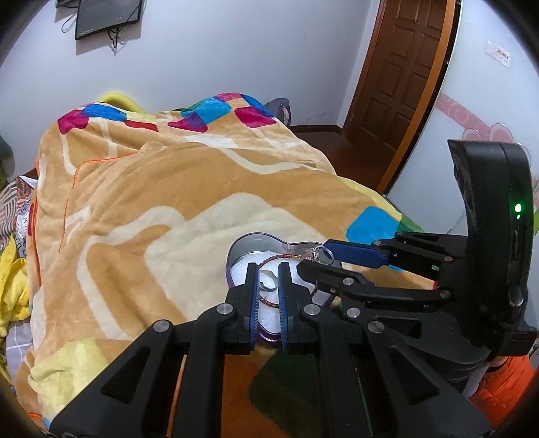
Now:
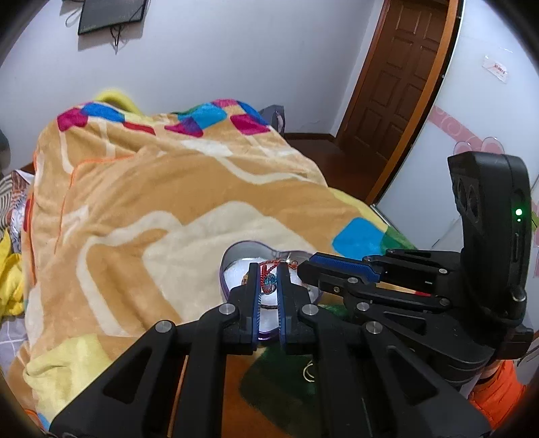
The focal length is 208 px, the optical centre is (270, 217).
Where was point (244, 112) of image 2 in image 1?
[249, 104]
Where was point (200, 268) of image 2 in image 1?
[205, 265]
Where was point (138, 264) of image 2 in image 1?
[139, 262]
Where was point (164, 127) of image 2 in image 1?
[167, 124]
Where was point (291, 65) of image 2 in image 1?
[294, 57]
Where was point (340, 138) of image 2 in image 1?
[347, 129]
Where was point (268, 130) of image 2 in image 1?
[274, 122]
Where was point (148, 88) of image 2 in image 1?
[150, 88]
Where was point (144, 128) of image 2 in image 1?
[146, 125]
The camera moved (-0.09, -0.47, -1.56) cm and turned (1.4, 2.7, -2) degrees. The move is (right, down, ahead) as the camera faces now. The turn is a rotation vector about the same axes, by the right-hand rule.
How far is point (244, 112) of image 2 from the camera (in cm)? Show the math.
Match in image 1: (249, 104)
Lens distortion: too large to triangulate
Depth by eye ≈ 64.5 cm
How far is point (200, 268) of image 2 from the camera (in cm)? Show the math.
Match in image 1: (205, 265)
Lens distortion: small
Corrected for the turn = (205, 265) rotated by (-1.4, -2.7, 2) degrees = (192, 269)
Disparity in x = 192 - 200 = -8 px, too small to triangulate
Depth by eye ≈ 20.1 cm
